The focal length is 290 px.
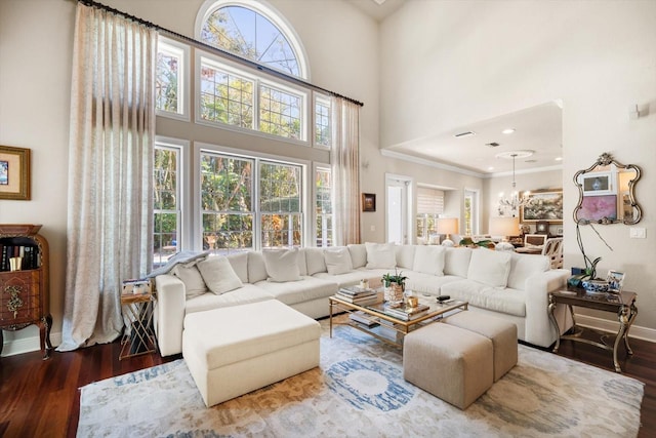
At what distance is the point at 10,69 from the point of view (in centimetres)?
279

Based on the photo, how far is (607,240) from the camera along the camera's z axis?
3.32 metres

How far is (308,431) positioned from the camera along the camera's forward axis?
1.72 m

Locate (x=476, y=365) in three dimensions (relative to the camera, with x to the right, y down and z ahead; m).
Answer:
(1.00, 0.99, 1.94)

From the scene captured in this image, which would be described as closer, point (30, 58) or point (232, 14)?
point (30, 58)

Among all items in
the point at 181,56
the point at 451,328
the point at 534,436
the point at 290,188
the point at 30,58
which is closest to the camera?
the point at 534,436

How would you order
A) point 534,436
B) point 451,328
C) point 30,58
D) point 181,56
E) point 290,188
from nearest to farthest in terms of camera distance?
point 534,436 → point 451,328 → point 30,58 → point 181,56 → point 290,188

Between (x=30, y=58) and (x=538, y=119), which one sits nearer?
(x=30, y=58)

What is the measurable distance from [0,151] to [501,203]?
1067 cm

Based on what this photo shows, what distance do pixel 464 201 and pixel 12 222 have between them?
964cm

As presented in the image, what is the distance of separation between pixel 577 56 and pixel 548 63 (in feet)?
0.94

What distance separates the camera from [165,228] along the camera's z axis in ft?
12.1

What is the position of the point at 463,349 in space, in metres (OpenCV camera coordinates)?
(0.91, 0.87, 1.92)

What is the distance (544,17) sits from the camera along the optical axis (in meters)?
3.72

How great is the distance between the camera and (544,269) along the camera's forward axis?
3371 millimetres

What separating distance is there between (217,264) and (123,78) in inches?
92.4

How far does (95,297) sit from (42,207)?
1.05 m

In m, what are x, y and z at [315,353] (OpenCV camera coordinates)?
(-0.11, 1.13, 2.42)

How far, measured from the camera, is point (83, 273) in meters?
2.95

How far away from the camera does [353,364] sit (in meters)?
2.50

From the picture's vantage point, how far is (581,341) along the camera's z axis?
2695mm

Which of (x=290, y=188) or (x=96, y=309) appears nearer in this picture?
(x=96, y=309)

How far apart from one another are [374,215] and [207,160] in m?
3.44
